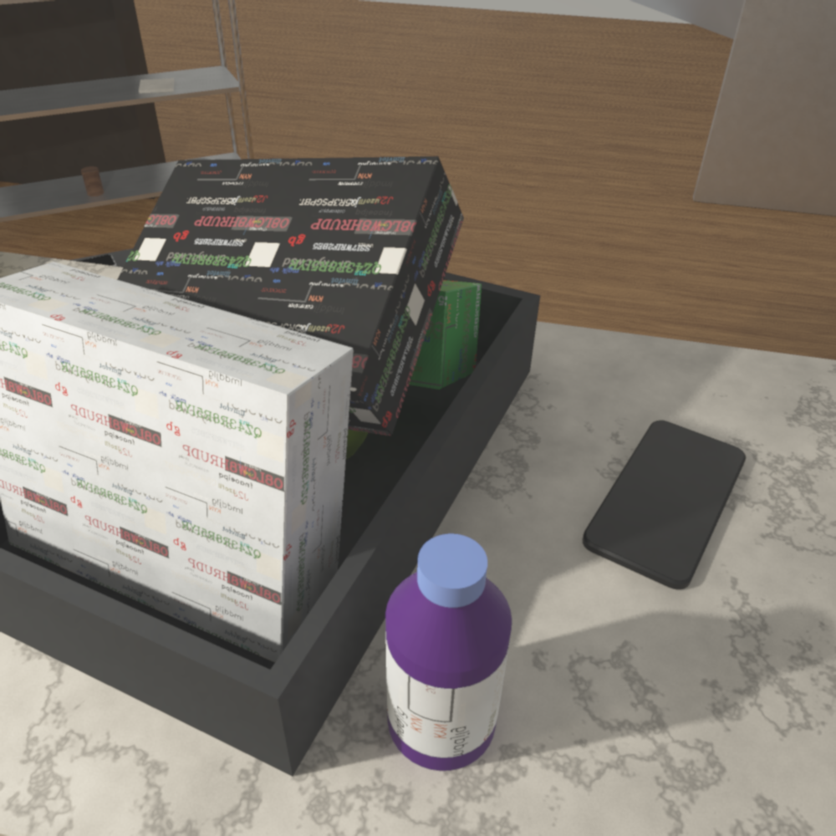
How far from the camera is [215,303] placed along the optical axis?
1.598 feet

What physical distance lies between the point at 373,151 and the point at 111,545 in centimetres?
255.6

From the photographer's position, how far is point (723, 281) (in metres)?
2.131

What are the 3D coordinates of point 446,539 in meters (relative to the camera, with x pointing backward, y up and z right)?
(-0.344, -0.054, 0.012)

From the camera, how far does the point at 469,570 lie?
331 mm

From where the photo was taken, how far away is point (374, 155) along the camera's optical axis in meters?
2.762

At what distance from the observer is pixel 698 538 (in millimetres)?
510

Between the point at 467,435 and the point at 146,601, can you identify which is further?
the point at 467,435

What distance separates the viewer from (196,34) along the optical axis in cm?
389.1

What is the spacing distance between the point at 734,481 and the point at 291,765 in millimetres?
355

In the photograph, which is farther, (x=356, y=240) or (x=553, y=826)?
(x=356, y=240)

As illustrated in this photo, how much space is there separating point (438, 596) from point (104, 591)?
0.823 feet

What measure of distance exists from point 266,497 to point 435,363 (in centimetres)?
19.8

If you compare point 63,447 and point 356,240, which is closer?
point 63,447

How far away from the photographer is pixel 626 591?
0.487 metres

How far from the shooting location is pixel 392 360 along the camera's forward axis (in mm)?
458

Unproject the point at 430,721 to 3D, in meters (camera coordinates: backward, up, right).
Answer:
(-0.368, -0.144, 0.006)
